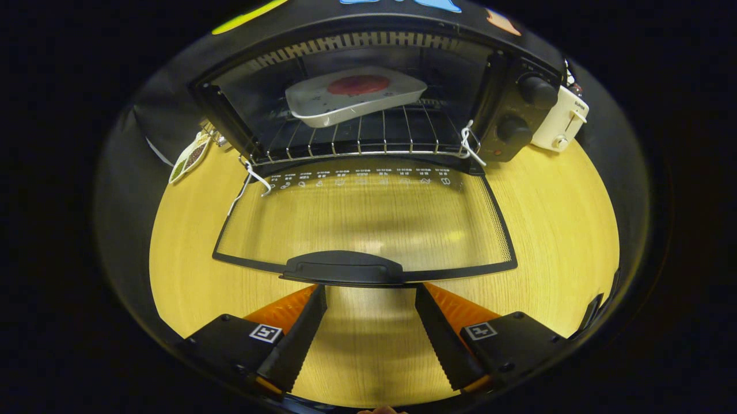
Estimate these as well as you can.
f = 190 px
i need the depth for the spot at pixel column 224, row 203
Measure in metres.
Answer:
Somewhere near 0.207 m.
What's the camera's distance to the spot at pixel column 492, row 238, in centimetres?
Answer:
Its depth is about 16.6 cm.
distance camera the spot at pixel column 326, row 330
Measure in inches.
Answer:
4.9 in or so.
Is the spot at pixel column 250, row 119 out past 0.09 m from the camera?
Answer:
Yes
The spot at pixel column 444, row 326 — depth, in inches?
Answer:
That's 2.9 in.
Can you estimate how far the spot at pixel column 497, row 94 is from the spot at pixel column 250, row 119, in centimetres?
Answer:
My estimate is 24.7 cm.
